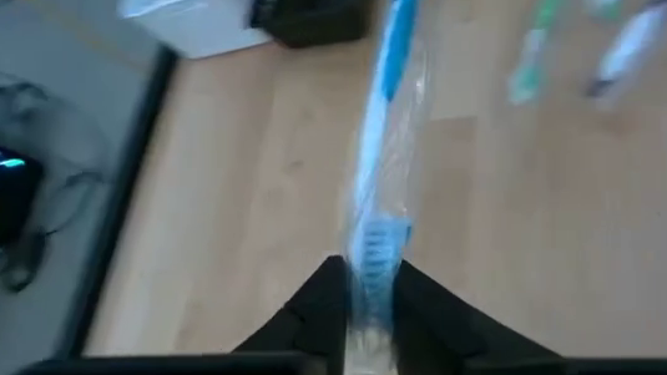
* **the toothbrush at <636, 37> sideways distance from gripper:** 0.189 metres right
* **the toothbrush at <636, 37> distance from lens:** 0.257 metres
* **gripper-frame up/down to the toothbrush at <636, 37>:** 0.066 metres up
